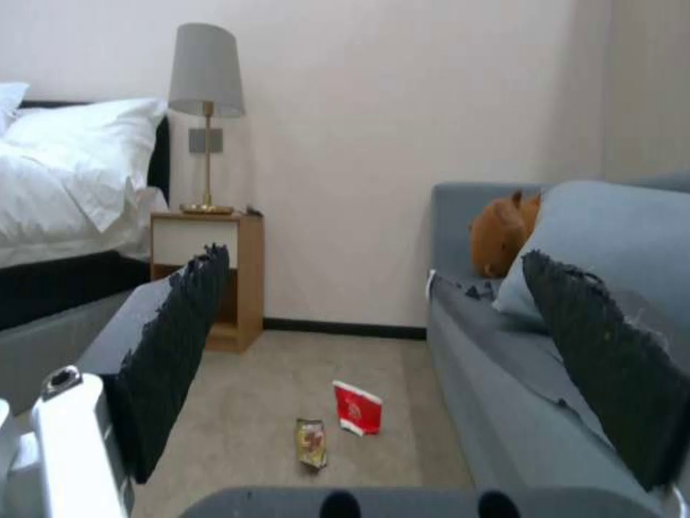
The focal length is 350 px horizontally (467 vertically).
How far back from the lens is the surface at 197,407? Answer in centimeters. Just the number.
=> 108
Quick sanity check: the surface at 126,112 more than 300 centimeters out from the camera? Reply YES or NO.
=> NO.
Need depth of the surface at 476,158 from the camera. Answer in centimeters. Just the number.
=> 168
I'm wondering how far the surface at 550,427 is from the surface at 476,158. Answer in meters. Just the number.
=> 1.41
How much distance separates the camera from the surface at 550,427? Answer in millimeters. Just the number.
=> 420
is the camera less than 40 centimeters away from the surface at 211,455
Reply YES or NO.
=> NO.
